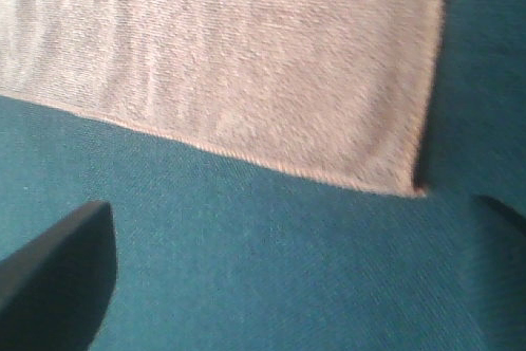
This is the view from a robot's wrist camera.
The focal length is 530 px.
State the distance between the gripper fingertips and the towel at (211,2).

That's about 11.8 cm.

